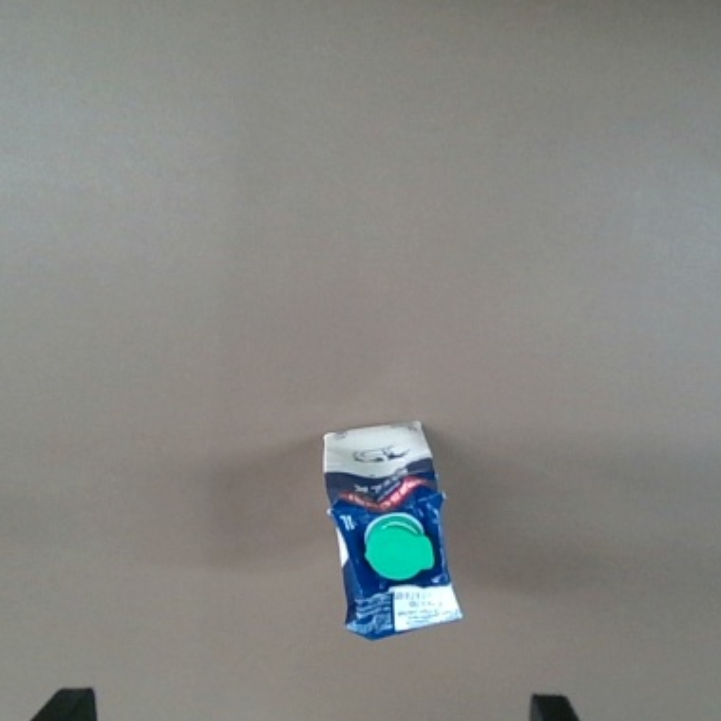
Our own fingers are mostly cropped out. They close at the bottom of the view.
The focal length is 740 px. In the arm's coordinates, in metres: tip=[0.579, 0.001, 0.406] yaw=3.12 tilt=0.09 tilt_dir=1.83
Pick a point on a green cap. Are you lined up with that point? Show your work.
Green cap: pixel (399, 554)
Where the gripper would land: (336, 418)
Gap right in the image ≈ 0.034 m
Gap up in the image ≈ -0.040 m
Image right, in the arm's axes = (cos(yaw), sin(yaw)) = (cos(3.12), sin(3.12)) = (-1.000, 0.022)
Image up, in the arm's axes = (-sin(yaw), cos(yaw)) = (-0.022, -1.000)
Move = gap right × image right + gap up × image up = 0.034 × (-1.000, 0.022) + (-0.040) × (-0.022, -1.000) = (-0.033, 0.041) m
Goal = tip + move = (0.579, 0.001) + (-0.033, 0.041) = (0.546, 0.042) m
Length of the move = √((-0.033)² + 0.041²) = 0.053 m
Lined up (within 0.02 m)? 0.053 ≥ 0.02, so no
